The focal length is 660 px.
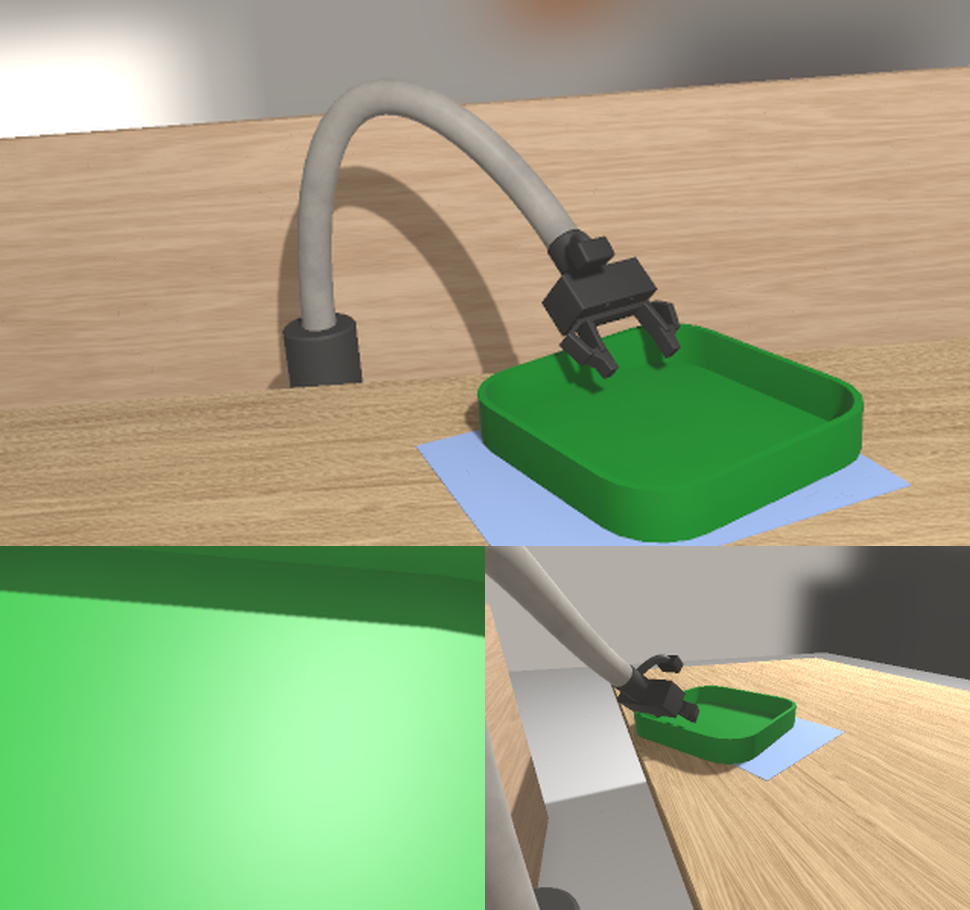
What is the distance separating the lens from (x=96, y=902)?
15.1 cm

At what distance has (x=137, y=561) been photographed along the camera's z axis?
10.40 inches

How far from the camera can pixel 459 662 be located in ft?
0.786

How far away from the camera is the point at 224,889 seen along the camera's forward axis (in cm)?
15.9

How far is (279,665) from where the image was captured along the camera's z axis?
0.226m
